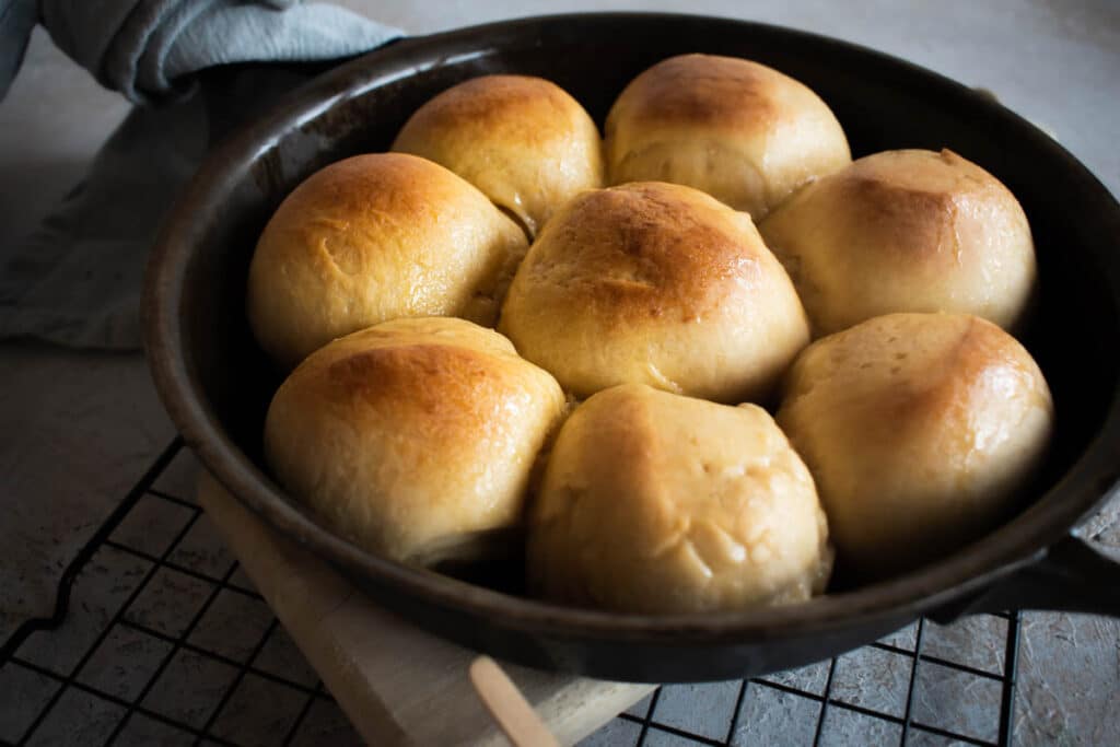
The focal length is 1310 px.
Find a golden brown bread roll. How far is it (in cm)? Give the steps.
Pixel: (675, 510)
Endpoints: (539, 497), (826, 523)
Span in pixels = sqrt((826 - 539)^2 + (523 - 497)^2) = 288 px
Physical span: about 7.0 cm
Depth = focal length * physical span / span in pixels = 1310 * 7.0 / 288 = 31.8 cm
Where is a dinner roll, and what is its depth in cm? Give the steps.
Pixel: (655, 296)
Endpoints: (514, 277), (805, 319)
Span in pixels = sqrt((805 - 514)^2 + (319 - 277)^2) = 294 px
Physical span: about 8.1 cm
Depth = focal length * physical span / span in pixels = 1310 * 8.1 / 294 = 36.1 cm
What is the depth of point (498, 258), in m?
0.40
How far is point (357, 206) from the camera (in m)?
0.39
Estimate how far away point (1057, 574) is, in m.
0.30
